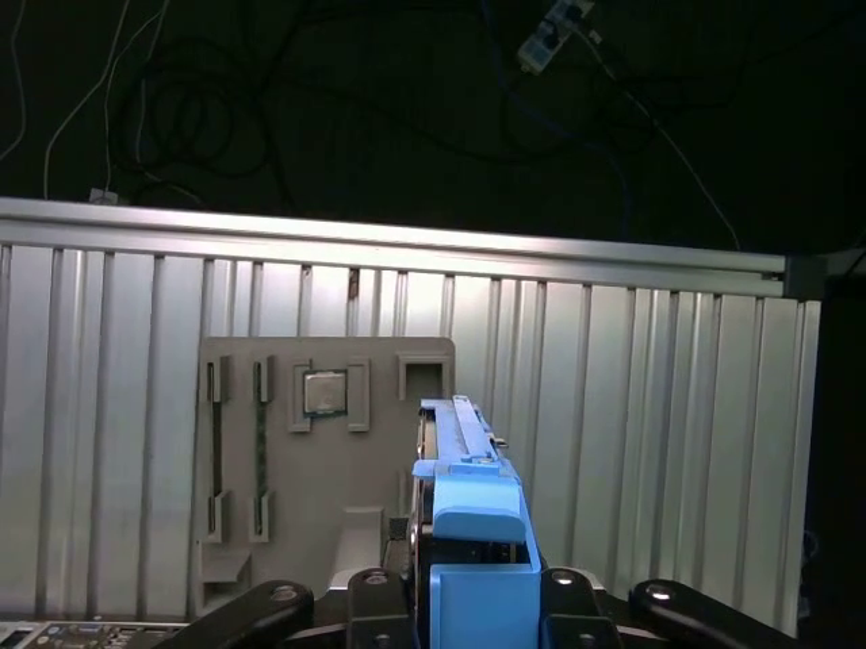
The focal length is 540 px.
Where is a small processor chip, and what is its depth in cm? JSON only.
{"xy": [322, 391], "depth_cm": 42.8}
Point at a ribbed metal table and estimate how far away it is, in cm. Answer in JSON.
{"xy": [650, 446], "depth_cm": 46.7}
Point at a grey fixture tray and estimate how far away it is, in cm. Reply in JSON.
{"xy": [256, 460], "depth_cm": 42.4}
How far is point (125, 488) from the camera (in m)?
0.434
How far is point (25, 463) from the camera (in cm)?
42.7
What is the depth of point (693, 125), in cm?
130.0
